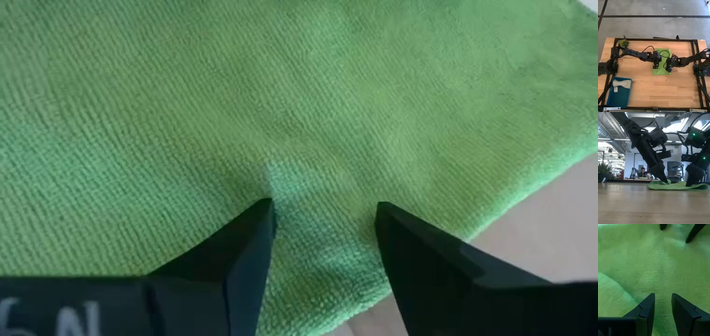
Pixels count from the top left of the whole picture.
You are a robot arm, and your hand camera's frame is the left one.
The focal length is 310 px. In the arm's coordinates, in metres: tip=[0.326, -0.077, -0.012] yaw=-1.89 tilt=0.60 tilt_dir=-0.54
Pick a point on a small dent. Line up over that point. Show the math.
Small dent: at (280, 185)
Where the gripper would land: (327, 218)
Error right in the picture ≈ -0.017 m
Error up in the picture ≈ 0.010 m
Picture right, in the arm's axes = (cos(yaw), sin(yaw)) = (cos(-1.89), sin(-1.89)) = (-0.314, -0.949)
Picture up, in the arm's axes = (-sin(yaw), cos(yaw)) = (0.949, -0.314)
Move = error right * picture right + error up * picture up = -0.017 * (-0.314, -0.949) + 0.010 * (0.949, -0.314) = (0.015, 0.013) m
Goal = tip + move = (0.326, -0.077) + (0.015, 0.013) = (0.341, -0.064) m
Distance to move = sqrt(0.015^2 + 0.013^2) = 0.01985 m
Lined up to begin with (within 0.02 m)? 0.01985 < 0.02, so yes
